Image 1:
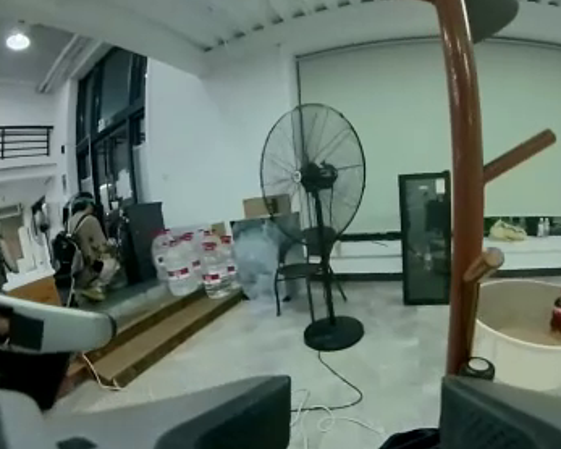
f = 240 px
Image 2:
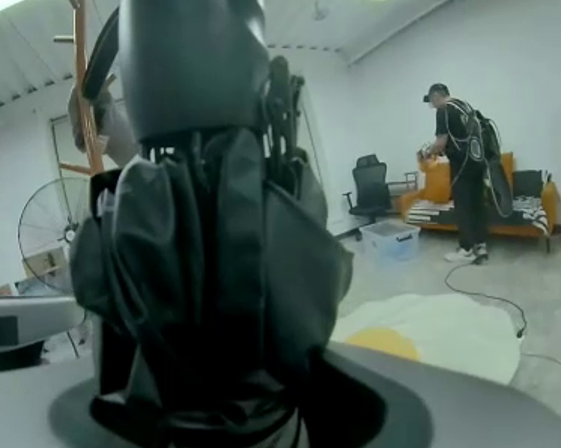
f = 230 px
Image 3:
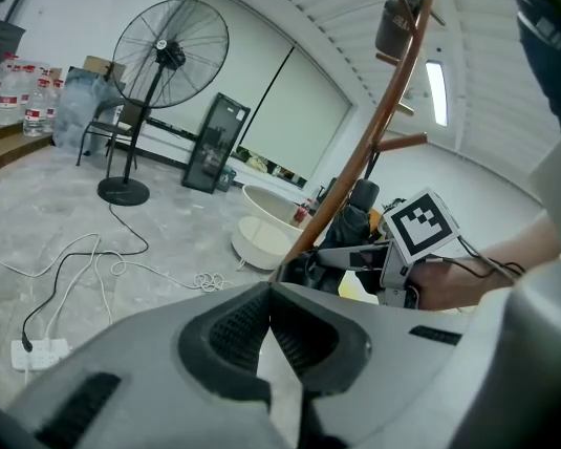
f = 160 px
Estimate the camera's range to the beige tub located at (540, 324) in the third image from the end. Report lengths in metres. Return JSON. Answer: {"answer_m": 0.60}
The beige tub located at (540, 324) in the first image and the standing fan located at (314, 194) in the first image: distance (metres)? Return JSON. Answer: {"answer_m": 1.37}
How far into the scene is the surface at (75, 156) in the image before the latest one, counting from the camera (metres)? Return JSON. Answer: {"answer_m": 2.03}
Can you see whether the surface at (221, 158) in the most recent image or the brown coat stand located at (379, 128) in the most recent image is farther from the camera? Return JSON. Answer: {"answer": "surface at (221, 158) in the most recent image"}
